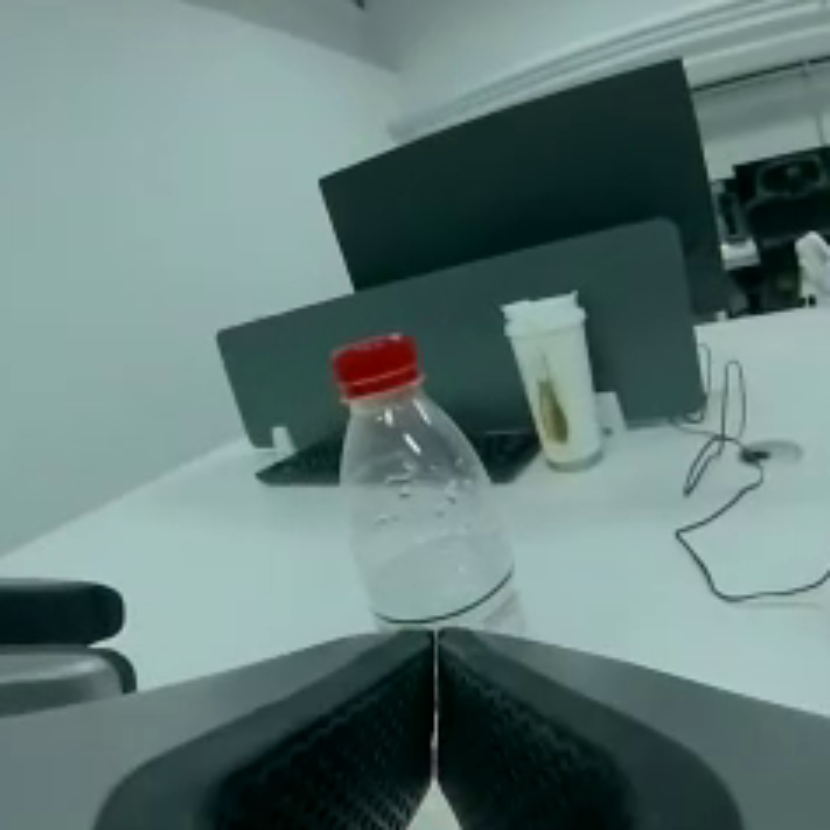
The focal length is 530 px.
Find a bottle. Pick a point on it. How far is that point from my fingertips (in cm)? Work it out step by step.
Where the fingertips would meet: pixel (417, 621), depth ≈ 10.7 cm
Bottle: pixel (415, 488), depth ≈ 18.2 cm
Ahead = object depth - fingertip depth = 18.2 - 10.7 = 7.5 cm
Right of the fingertips ≈ -0.5 cm
Down from the fingertips ≈ -1.2 cm
Straight-line distance = √(ahead² + right² + down²) = √(7.5² + (-0.5)² + (-1.2)²) = 7.6 cm
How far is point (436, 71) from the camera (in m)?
3.01
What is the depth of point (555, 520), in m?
0.49
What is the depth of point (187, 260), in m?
1.76
